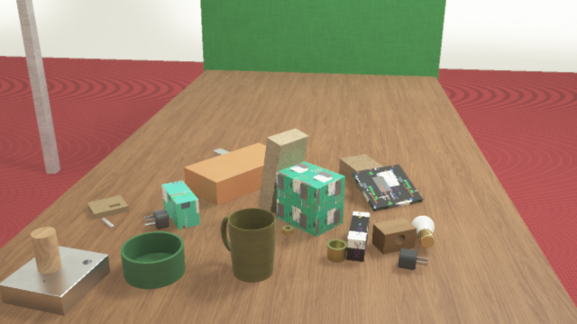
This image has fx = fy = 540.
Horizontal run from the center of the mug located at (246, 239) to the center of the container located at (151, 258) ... 163 millimetres
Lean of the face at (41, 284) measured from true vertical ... 89°
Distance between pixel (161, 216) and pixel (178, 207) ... 37 millimetres
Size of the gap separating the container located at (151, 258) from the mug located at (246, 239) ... 64 millimetres
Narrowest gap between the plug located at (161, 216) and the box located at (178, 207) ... 12 millimetres
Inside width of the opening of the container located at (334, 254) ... 28 millimetres
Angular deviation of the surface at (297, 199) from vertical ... 0°
